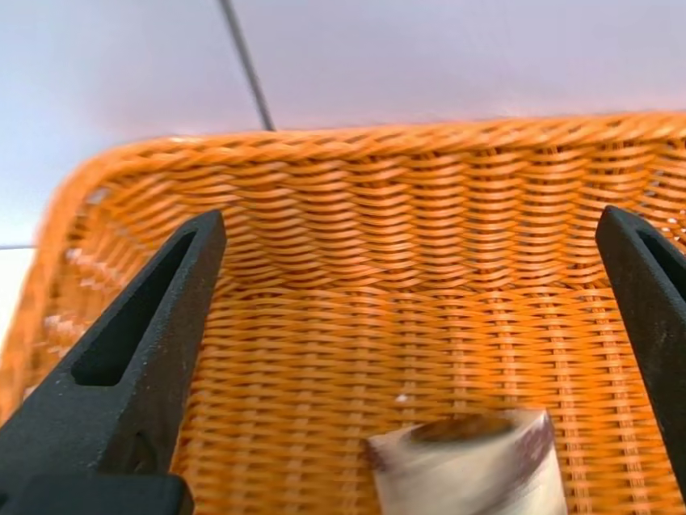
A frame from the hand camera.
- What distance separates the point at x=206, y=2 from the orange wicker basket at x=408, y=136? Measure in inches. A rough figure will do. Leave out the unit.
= 3
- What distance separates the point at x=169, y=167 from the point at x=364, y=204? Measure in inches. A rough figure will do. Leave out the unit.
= 3
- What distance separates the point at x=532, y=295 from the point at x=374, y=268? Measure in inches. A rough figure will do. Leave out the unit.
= 3
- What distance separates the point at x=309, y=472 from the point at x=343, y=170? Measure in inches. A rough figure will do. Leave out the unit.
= 5
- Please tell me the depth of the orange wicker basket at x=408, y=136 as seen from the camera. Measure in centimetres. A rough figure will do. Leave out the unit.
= 21
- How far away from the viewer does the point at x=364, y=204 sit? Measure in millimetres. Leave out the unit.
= 231
